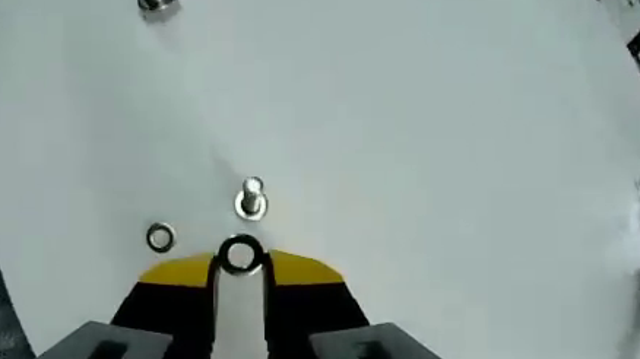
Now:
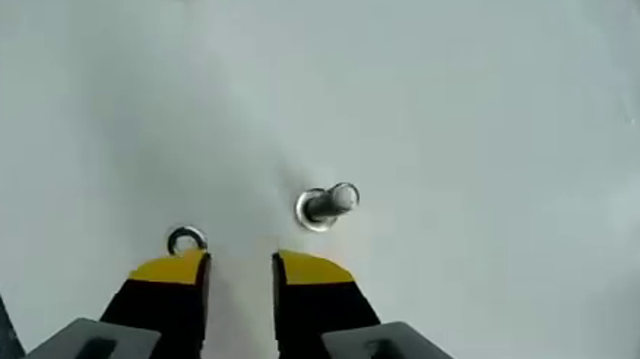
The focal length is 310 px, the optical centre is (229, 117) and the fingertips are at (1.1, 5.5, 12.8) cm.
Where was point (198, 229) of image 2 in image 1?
[170, 224]
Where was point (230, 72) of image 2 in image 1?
[200, 99]
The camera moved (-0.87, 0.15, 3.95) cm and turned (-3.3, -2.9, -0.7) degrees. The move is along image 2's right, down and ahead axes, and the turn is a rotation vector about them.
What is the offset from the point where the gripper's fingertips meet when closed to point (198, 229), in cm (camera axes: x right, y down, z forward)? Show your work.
In image 1: (170, 224)
Lens distortion: too large to triangulate
Estimated depth ≈ 13.7 cm
Right of the camera ≈ -1.4 cm
Down from the camera ≈ 5.2 cm
From the fingertips = (right, down, depth) - fingertips = (-1.4, 5.2, 13.7) - (1.1, 5.5, 12.8) = (-2.5, -0.3, 0.9) cm
Between the fingers? maybe
